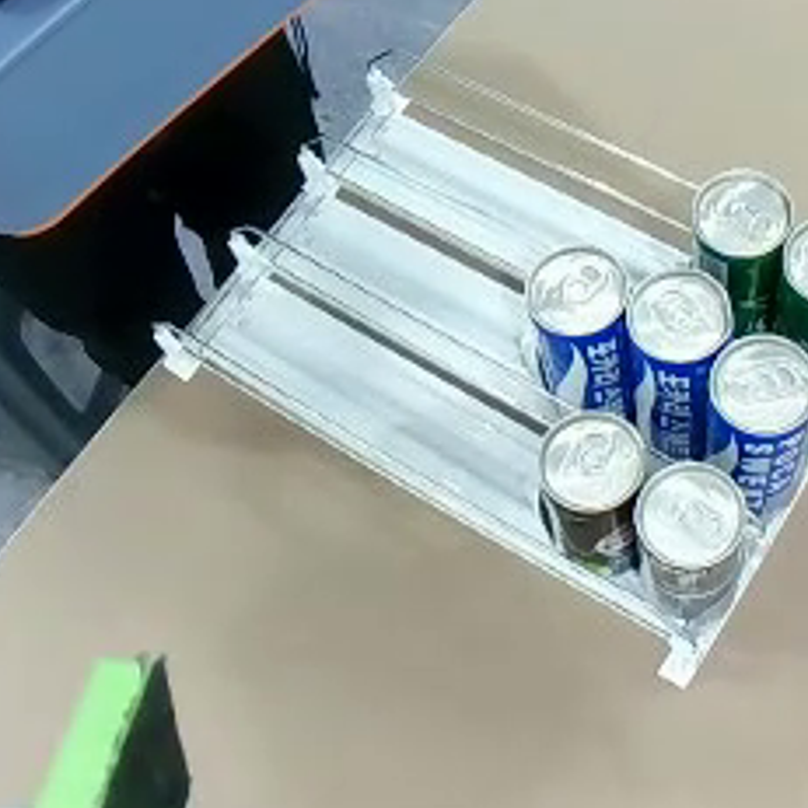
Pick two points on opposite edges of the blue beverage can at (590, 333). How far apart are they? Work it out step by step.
Physical size ~ 4.7 cm
Edge pixels: (535, 341), (629, 329)
Size in the image = sqrt((629 - 535)**2 + (341 - 329)**2) = 95 px
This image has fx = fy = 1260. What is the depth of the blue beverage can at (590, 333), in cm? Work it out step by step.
Depth = focal length * physical size / size in the image = 1260 * 4.7 / 95 = 62.3 cm
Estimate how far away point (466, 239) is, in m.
0.80
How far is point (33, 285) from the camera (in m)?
1.05
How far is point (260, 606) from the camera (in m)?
0.70
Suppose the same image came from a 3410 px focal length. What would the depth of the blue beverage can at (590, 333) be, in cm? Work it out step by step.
Depth = focal length * physical size / size in the image = 3410 * 4.7 / 95 = 168.7 cm
